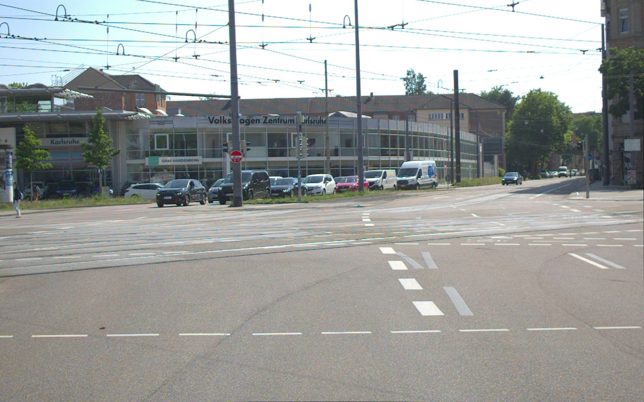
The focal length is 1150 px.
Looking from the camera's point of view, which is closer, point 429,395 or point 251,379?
point 429,395

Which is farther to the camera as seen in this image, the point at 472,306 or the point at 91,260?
the point at 91,260

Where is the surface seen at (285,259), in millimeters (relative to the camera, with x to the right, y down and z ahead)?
(-615, 1102, 20476)

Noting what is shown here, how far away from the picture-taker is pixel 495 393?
8252mm

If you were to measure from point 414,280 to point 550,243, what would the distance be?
7876mm

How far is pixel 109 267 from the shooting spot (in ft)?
63.0

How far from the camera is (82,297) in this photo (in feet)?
48.3

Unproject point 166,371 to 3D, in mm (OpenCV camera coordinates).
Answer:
(-1230, 1390, 9207)

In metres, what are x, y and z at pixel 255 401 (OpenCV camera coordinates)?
(-0.45, 1.40, 7.91)

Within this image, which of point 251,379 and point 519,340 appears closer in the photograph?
point 251,379

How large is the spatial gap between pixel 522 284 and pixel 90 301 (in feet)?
20.0

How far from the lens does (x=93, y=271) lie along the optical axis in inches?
730

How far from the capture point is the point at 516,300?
1451 cm

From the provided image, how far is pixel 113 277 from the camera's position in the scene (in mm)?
17311

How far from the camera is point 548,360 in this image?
9.78 metres

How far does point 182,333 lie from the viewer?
11413 mm

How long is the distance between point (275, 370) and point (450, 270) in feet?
31.9

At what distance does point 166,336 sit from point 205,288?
471 cm

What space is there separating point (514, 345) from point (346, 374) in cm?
224

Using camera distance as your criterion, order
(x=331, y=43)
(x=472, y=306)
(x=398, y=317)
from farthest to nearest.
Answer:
(x=331, y=43), (x=472, y=306), (x=398, y=317)

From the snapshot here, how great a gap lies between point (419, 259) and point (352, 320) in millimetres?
7930

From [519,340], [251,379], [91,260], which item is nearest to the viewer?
[251,379]

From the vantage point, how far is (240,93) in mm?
55645
